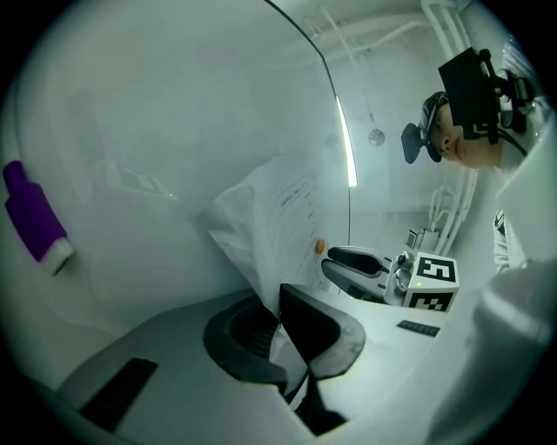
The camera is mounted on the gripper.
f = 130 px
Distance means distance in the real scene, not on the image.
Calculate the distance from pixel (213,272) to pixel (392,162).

83.6 inches

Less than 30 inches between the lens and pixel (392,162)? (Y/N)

N

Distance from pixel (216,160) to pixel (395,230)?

106.4 inches

